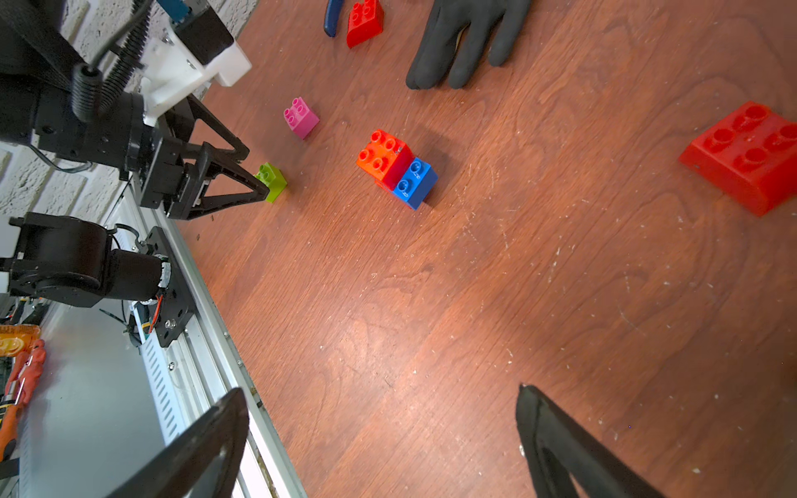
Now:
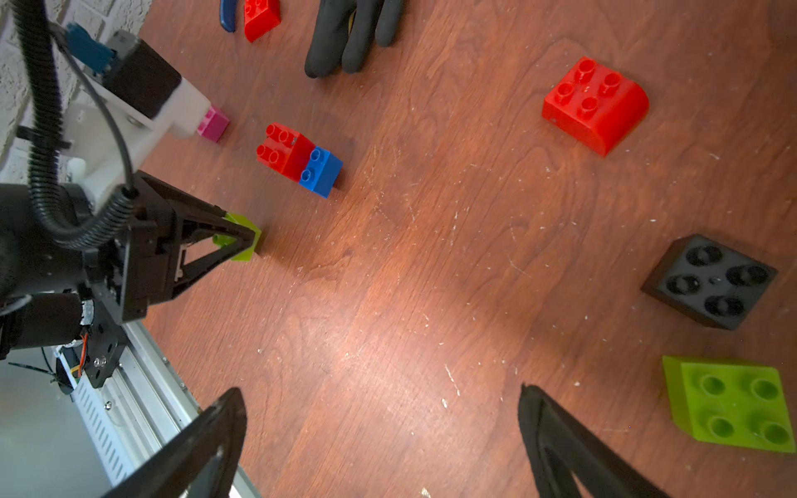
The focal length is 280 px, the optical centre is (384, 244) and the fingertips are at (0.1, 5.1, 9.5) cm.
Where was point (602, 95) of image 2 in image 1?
[771, 147]
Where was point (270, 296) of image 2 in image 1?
[339, 296]
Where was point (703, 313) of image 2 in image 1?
out of view
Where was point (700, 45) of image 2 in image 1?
out of view
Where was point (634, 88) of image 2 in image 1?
out of view
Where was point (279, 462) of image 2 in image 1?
[329, 465]
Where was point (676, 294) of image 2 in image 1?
out of view
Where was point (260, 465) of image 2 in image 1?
[308, 461]
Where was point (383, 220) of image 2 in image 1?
[471, 242]
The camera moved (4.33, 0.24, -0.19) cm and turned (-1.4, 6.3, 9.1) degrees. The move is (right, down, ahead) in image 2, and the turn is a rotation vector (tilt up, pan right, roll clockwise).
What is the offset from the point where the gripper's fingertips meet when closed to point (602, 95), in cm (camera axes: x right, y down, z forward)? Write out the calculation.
Same point in image 1: (771, 147)
Lens distortion: small
With the camera's turn undone = (771, 147) rotated by (1.4, -6.3, -9.1) degrees = (679, 101)
Disparity in x = 679 - 602 = 77 px
Pixels from centre = 679 - 384 = 295 px
Depth = (focal length * move right - pixels from centre * move ahead) / disparity = (280 * 4.33 - 295 * (-0.19)) / 77 = (1212.4 - (-56.05)) / 77 = 1268.45 / 77 = 16.5 cm
Right of the camera ~ 12.9 cm
Down from the camera ~ -8.2 cm
Offset = (right, down, depth) - fingertips = (12.9, -8.2, 16.5) - (0.1, 5.1, 9.5) = (12.8, -13.3, 7.0) cm
Is that point where the fingertips would close? no
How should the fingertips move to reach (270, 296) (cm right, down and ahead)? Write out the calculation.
Same point in image 1: (339, 296)
Lens distortion: small
With the camera's turn undone = (339, 296) rotated by (1.4, -6.3, -9.1) degrees = (316, 299)
Disparity in x = 316 - 270 = 46 px
Pixels from centre = 316 - 384 = -68 px
Depth = (focal length * move right - pixels from centre * move ahead) / disparity = (280 * 4.33 - (-68) * (-0.19)) / 46 = (1212.4 - 12.92) / 46 = 1199.48 / 46 = 26.1 cm
Right of the camera ~ -10.7 cm
Down from the camera ~ 4.6 cm
Offset = (right, down, depth) - fingertips = (-10.7, 4.6, 26.1) - (0.1, 5.1, 9.5) = (-10.8, -0.5, 16.6) cm
Is that point where the fingertips would close? no
